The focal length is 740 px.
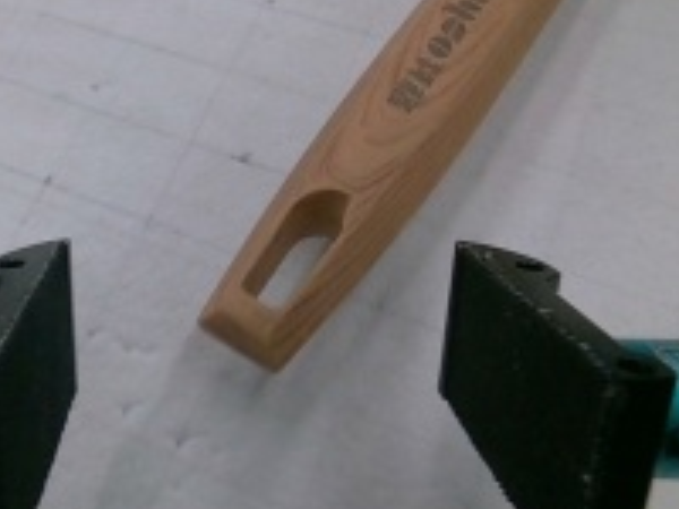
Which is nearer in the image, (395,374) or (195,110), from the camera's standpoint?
(395,374)

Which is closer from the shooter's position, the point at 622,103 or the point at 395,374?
the point at 395,374

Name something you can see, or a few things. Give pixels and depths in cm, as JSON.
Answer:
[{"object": "handle", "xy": [422, 110], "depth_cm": 13.1}]

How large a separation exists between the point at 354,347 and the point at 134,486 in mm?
45

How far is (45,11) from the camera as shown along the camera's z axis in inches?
6.30

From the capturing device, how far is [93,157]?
0.145m

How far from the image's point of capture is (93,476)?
119 mm

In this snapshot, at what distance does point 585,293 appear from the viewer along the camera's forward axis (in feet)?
0.461

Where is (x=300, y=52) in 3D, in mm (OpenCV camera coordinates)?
(-9, -43, 159)

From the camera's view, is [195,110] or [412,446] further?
[195,110]

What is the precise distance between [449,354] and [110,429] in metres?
0.059

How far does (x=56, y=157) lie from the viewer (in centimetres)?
14.4

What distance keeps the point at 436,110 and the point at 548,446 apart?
6.7 cm

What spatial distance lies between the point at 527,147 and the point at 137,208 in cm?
7.7

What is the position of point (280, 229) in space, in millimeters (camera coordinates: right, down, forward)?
(-10, -4, 121)

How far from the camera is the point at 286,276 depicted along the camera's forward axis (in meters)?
0.137

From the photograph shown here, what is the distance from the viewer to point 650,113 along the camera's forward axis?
0.158m

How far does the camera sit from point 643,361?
74 mm
